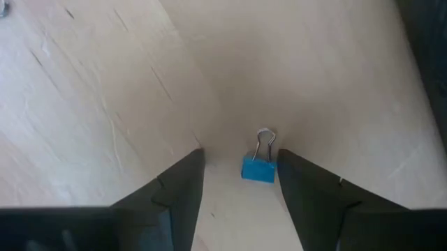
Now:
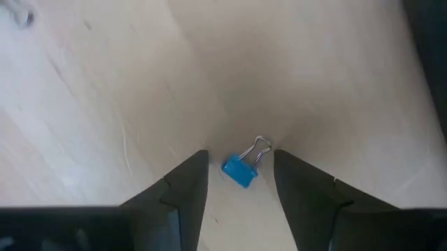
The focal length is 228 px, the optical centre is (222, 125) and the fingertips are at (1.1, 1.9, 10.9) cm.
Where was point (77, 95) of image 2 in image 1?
[62, 88]
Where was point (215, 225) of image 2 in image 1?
[214, 221]
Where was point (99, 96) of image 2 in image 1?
[85, 89]
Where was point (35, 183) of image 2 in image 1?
[20, 183]
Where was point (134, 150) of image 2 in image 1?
[125, 145]
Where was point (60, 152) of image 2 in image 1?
[45, 149]
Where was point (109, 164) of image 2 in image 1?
[98, 161]
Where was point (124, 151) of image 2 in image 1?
[114, 147]
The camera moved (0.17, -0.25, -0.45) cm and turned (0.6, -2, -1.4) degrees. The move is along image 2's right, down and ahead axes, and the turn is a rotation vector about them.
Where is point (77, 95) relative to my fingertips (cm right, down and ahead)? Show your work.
Same point in image 1: (62, 88)
Lens distortion: small
Corrected for the turn = (62, 88) rotated by (-0.6, 2, 1.4) degrees = (75, 88)
Shift in y = 88 − 95 = -7 px, too small to triangulate
Depth ≈ 9.7 cm
Right of the camera = (x − centre x) × depth ÷ focal length = (77 − 222) × 9.7 ÷ 228 = -6.2 cm
Down from the camera = (y − centre y) × depth ÷ focal length = (95 − 125) × 9.7 ÷ 228 = -1.3 cm
From the fingertips = (right, down, depth) − fingertips = (-6.2, -1.3, 9.7) − (1.1, 1.9, 10.9) = (-7.3, -3.2, -1.2) cm
Would closing now pinch that exact spot? no
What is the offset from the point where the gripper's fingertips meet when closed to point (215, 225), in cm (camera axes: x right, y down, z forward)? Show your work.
Same point in image 1: (214, 221)
Lens distortion: small
Corrected for the turn = (214, 221) rotated by (-0.6, 2, 1.4) degrees = (220, 224)
Shift in x = 220 − 215 = 5 px, too small to triangulate
Depth ≈ 11.4 cm
Right of the camera = (x − centre x) × depth ÷ focal length = (215 − 222) × 11.4 ÷ 228 = -0.3 cm
Down from the camera = (y − centre y) × depth ÷ focal length = (225 − 125) × 11.4 ÷ 228 = 5.0 cm
From the fingertips = (right, down, depth) − fingertips = (-0.3, 5.0, 11.4) − (1.1, 1.9, 10.9) = (-1.4, 3.1, 0.5) cm
Would closing now pinch that exact spot? no
